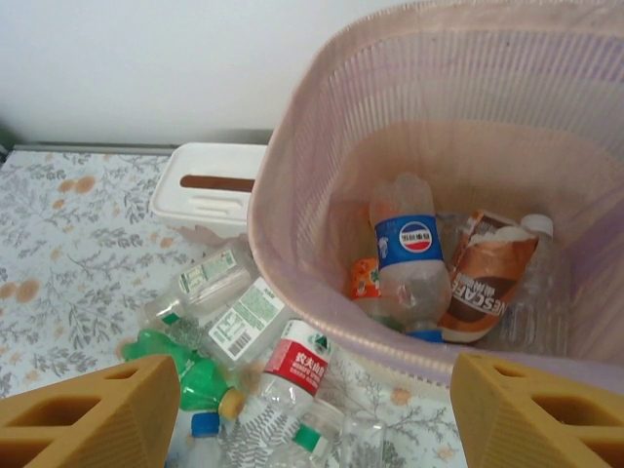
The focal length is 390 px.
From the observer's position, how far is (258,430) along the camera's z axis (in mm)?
438

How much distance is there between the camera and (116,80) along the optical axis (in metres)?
0.615

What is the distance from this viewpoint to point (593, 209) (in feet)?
1.038

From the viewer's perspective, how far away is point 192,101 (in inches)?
24.46

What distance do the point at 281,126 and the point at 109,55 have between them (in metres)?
0.478

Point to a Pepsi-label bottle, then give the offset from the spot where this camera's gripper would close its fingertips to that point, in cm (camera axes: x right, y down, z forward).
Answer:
(408,249), offset (7.7, -2.1, 22.2)

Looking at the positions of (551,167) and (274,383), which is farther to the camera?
(274,383)

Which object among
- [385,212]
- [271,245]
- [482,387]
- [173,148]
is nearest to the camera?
[482,387]

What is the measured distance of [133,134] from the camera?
0.740m

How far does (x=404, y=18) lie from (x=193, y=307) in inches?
15.40

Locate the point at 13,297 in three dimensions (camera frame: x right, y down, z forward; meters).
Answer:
(-0.473, 0.102, 0.600)

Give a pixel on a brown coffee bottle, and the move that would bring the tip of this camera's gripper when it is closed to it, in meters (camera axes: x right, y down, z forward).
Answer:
(487,278), offset (0.137, 0.001, 0.208)

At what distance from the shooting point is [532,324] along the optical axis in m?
0.321

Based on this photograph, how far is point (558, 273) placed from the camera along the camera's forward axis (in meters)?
0.341

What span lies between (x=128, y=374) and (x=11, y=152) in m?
0.989

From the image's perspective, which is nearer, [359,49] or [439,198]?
[359,49]

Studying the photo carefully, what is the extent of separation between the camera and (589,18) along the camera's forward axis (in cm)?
24.3

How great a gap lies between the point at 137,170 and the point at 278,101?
0.293 meters

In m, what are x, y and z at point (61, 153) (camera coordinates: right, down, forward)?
(-0.493, -0.156, 0.747)
